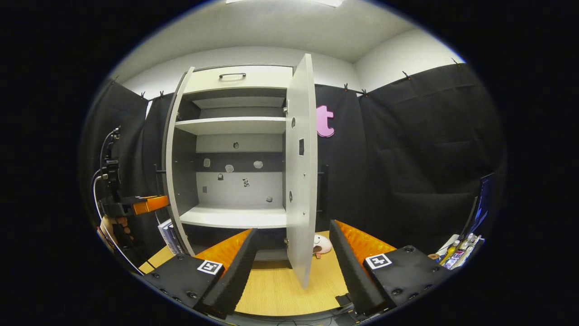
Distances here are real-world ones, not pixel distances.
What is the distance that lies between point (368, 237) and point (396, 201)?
633 millimetres

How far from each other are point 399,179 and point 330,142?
15.22 inches

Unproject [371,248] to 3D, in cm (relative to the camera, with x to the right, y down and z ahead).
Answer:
(6.0, 6.9, 7.9)

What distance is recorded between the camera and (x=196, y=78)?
0.893 ft

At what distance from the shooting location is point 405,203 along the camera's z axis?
1.594 feet

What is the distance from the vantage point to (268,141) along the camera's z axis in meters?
0.51

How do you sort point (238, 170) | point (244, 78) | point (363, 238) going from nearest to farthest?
point (363, 238)
point (244, 78)
point (238, 170)

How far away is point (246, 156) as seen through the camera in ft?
1.64

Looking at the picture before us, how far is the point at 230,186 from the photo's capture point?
49.3 cm

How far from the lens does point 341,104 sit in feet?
2.17

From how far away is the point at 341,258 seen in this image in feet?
0.28

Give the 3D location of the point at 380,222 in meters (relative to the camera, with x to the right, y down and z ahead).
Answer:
(0.479, 0.339, 0.605)

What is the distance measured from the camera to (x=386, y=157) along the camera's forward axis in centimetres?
59.2

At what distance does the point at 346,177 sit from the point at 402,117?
437 millimetres

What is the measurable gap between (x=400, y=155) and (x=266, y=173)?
1.947 feet

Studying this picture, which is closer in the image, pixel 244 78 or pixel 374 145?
pixel 244 78

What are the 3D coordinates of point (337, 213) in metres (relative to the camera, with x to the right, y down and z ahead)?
(0.232, 0.258, 0.650)

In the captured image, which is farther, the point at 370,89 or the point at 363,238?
the point at 370,89

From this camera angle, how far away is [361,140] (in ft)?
2.20

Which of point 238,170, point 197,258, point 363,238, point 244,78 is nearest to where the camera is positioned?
point 197,258

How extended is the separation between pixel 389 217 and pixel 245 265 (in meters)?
0.74

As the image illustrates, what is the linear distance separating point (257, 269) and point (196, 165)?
0.47m
